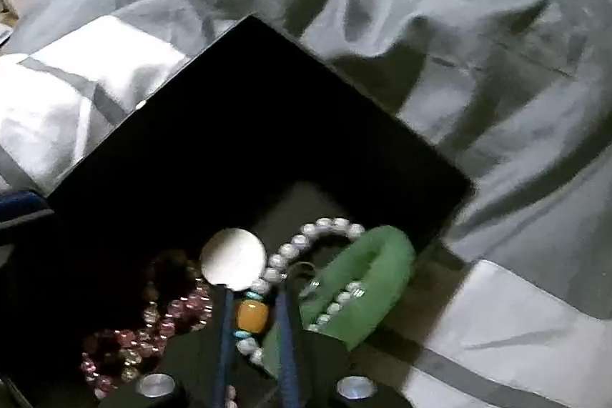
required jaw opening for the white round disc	2.9 centimetres
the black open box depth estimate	20.7 centimetres
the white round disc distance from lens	20.7 centimetres
